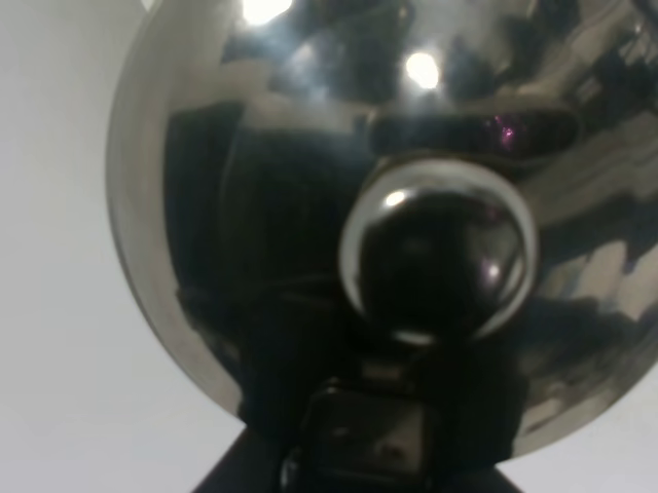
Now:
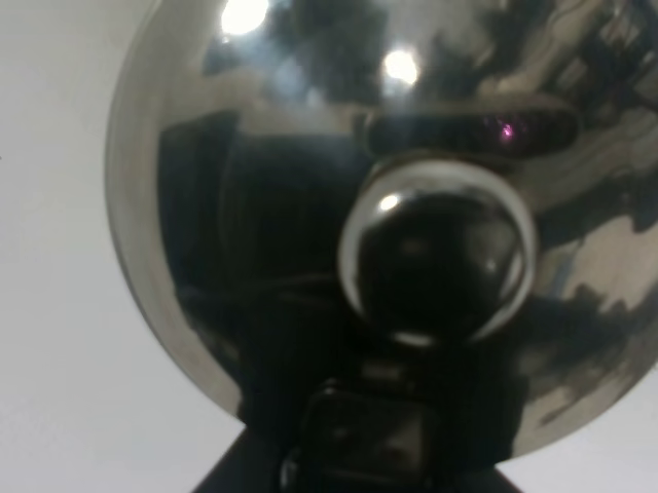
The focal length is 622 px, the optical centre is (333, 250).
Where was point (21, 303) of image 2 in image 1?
out of view
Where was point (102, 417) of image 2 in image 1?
[40, 407]
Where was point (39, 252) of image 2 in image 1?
out of view
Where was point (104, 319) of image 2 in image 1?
[46, 307]
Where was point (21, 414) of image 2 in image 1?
out of view
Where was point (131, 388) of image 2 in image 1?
[72, 379]
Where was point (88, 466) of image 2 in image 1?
[24, 458]
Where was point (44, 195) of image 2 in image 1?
out of view
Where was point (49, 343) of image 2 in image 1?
out of view
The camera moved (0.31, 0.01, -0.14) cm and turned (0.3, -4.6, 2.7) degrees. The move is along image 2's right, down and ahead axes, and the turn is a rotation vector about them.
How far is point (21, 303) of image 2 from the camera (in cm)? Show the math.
In image 1: out of view, so can't triangulate
Estimated depth ≈ 37.6 cm
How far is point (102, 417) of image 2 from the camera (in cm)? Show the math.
In image 1: (40, 407)
Lens distortion: small
Corrected for the turn = (40, 407) rotated by (-0.3, 4.6, -2.7) degrees = (106, 417)
Shift in x = 106 − 102 = 4 px, too small to triangulate
Estimated depth ≈ 39.7 cm
